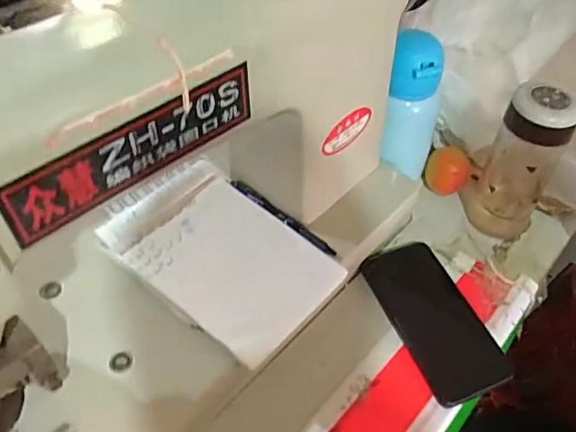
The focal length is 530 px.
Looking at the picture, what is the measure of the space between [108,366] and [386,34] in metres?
0.35

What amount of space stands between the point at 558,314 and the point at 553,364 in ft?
0.32

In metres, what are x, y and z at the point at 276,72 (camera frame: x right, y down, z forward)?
(-0.008, -0.102, 0.379)

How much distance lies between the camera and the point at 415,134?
0.58 metres

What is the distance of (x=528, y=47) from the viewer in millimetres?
623

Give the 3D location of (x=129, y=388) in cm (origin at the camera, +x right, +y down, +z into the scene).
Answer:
(-12.0, 13.1, 41.5)

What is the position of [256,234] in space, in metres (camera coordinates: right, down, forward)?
(-0.030, 0.018, 0.508)

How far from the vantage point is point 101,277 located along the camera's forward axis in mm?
479

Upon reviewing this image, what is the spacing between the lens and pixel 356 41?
16.93 inches

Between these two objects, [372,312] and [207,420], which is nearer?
[207,420]

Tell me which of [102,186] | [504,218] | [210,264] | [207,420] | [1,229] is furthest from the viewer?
[504,218]

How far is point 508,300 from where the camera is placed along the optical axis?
522 millimetres

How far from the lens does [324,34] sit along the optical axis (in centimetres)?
39.8

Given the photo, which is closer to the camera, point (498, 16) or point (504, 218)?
point (504, 218)

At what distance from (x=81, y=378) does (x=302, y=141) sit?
0.26m

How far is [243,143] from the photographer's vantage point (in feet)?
1.71

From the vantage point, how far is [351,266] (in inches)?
20.63

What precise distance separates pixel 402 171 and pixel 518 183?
12.9 cm

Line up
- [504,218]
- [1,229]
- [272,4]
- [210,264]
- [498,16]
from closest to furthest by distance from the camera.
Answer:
[1,229] → [272,4] → [210,264] → [504,218] → [498,16]

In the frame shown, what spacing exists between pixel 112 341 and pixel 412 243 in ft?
1.02

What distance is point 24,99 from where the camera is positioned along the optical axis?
277 mm

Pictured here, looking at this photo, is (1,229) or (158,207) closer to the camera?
(1,229)

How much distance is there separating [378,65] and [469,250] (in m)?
0.23
